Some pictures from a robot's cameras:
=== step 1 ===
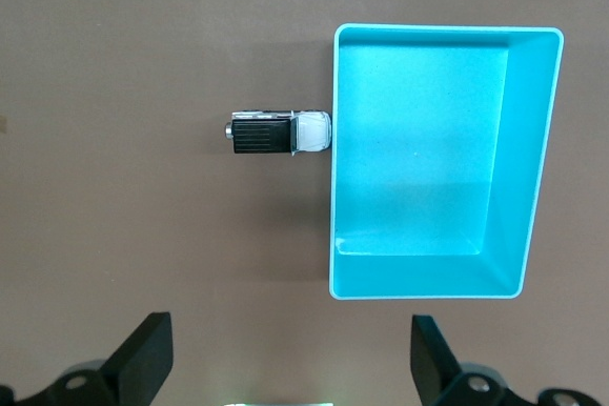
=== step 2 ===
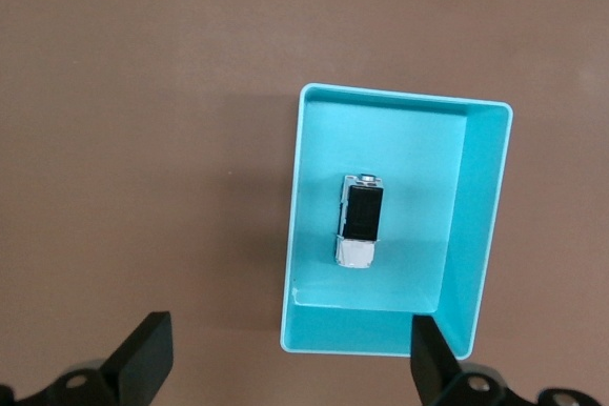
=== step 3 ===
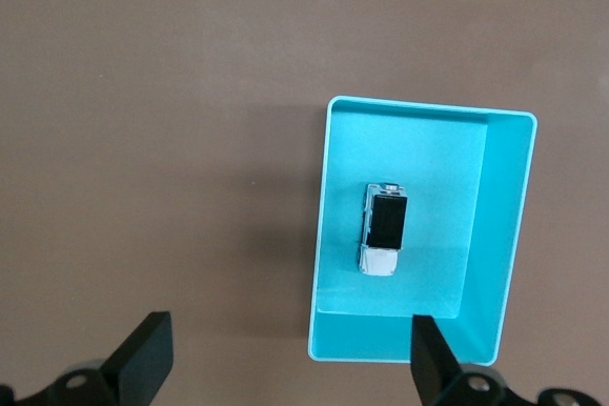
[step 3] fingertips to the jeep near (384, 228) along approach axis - 35.6 centimeters
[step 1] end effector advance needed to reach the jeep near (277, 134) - 34.2 centimeters
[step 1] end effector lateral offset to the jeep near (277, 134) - left by 4.1 centimeters
